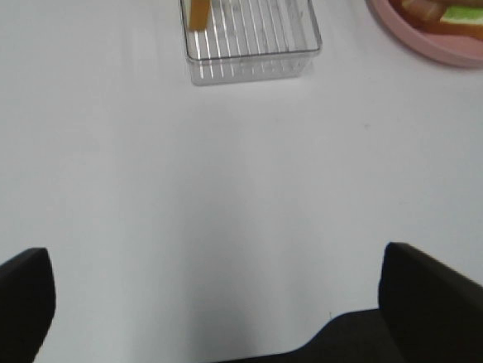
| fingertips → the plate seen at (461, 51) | 43 cm |
